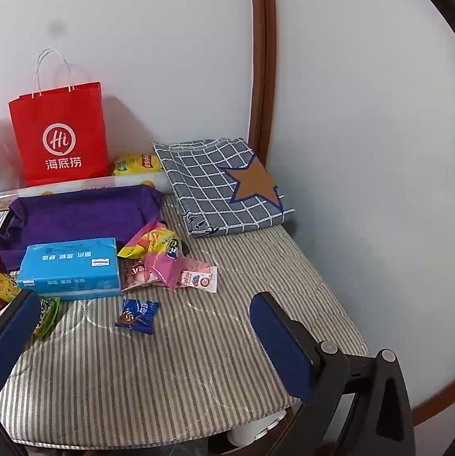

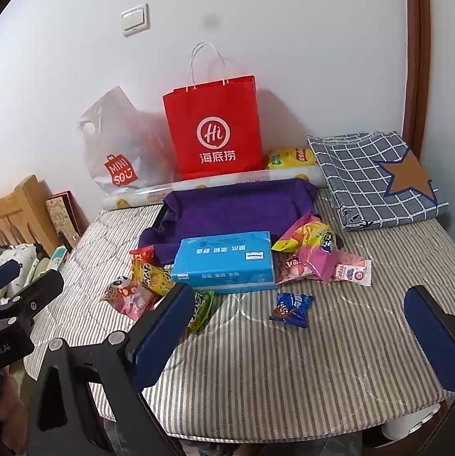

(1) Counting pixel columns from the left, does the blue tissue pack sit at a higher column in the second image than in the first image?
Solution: Yes.
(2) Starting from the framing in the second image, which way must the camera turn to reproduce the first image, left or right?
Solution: Right.
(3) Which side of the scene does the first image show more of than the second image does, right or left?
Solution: Right.
